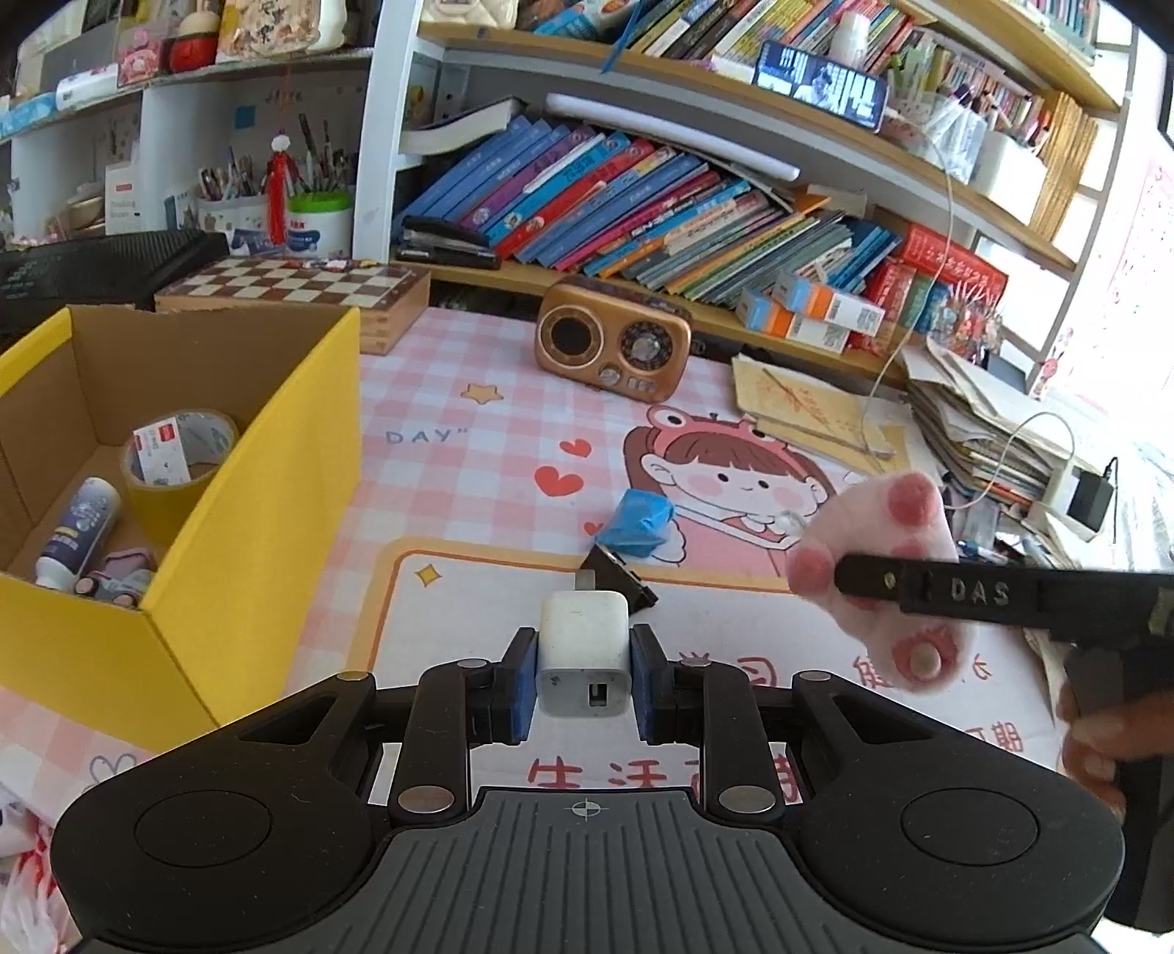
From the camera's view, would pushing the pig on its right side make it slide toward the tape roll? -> yes
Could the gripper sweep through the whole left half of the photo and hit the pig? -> no
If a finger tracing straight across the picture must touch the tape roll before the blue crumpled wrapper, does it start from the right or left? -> left
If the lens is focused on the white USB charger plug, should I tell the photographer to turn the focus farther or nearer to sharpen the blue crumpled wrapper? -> farther
